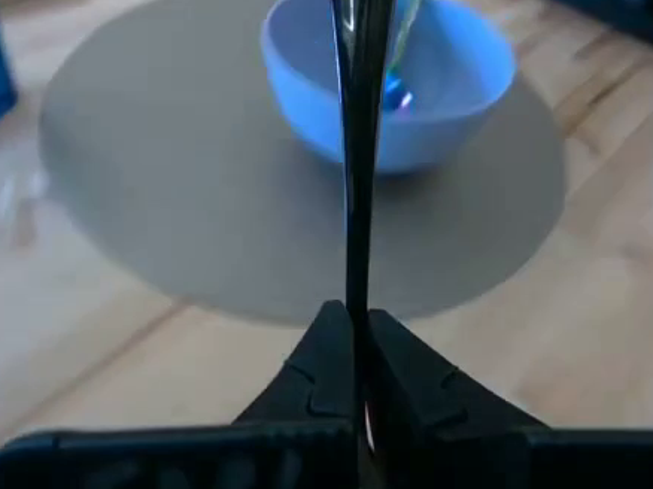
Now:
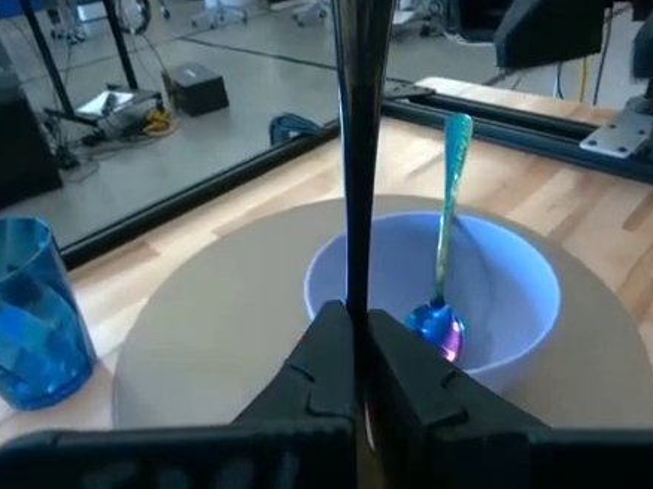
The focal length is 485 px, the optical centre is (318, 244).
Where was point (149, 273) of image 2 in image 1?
[81, 19]
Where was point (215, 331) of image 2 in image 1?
[155, 84]
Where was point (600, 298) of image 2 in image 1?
[537, 112]
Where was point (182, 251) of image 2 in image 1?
[119, 2]
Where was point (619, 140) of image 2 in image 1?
out of view
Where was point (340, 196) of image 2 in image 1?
out of view
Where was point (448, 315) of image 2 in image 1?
[400, 86]
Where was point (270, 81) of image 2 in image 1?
out of view
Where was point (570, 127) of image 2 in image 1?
out of view
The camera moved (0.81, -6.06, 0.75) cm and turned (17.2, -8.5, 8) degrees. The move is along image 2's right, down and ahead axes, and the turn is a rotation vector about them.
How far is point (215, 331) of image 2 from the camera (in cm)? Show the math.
Same point in image 1: (155, 84)
Lens distortion: small
Corrected for the turn = (155, 84) rotated by (-17.2, 8.5, -8) degrees = (228, 255)
Parallax in y = 255 - 331 = -76 px
Pixels from centre = 255 - 244 = 11 px
Depth = (focal length * move down - pixels from centre * move ahead) / parallax = (485 * (-6.06) - 11 * 0.75) / (-76) = (-2939.1 - 8.25) / (-76) = -2947.35 / (-76) = 38.8 cm
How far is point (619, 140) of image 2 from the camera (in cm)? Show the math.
Same point in image 1: out of view, so can't triangulate
Estimated depth ~ 52.3 cm
